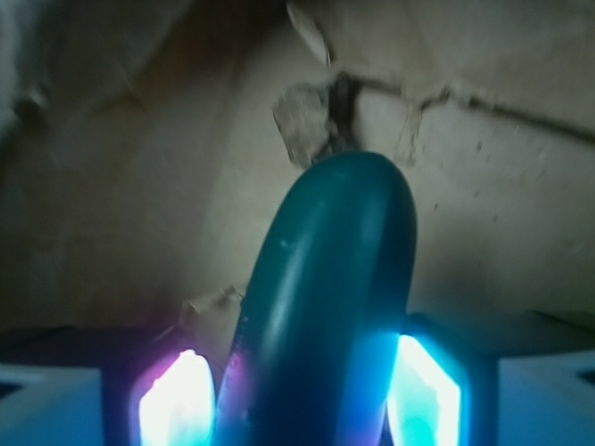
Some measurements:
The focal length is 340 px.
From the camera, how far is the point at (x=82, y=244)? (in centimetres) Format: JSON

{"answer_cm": 12.7}

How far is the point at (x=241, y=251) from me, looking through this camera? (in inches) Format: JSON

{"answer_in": 6.1}

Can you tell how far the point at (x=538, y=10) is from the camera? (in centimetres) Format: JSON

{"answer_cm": 12.5}

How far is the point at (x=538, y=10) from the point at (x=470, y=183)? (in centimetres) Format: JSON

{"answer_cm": 7.4}

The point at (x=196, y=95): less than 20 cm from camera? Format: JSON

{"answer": true}

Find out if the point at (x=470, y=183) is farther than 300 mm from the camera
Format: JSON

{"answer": false}

